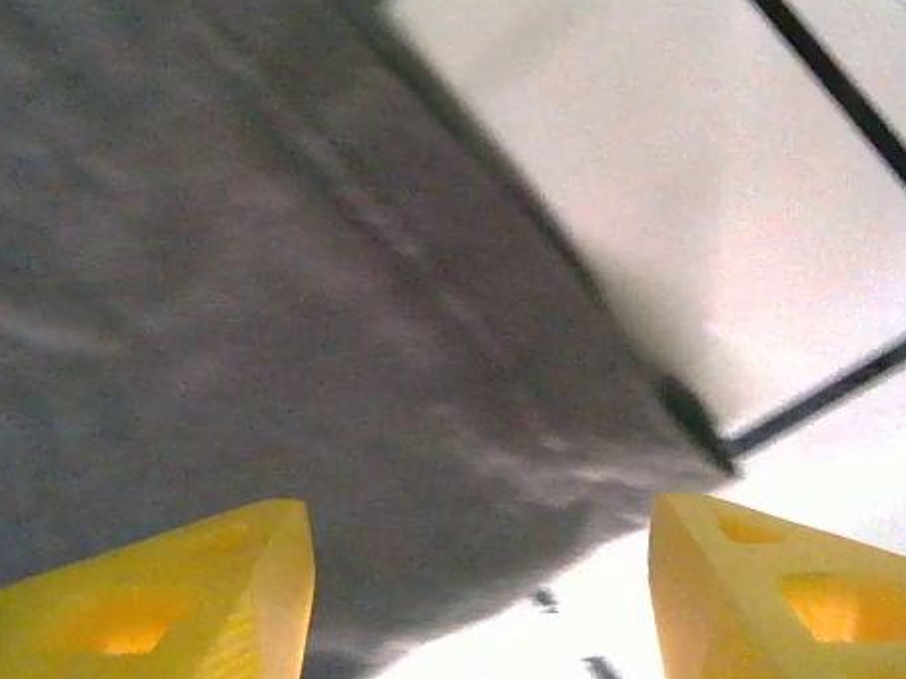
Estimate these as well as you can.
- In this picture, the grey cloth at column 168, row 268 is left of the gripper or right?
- Left.
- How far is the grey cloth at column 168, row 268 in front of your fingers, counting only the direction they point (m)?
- 0.08 meters.
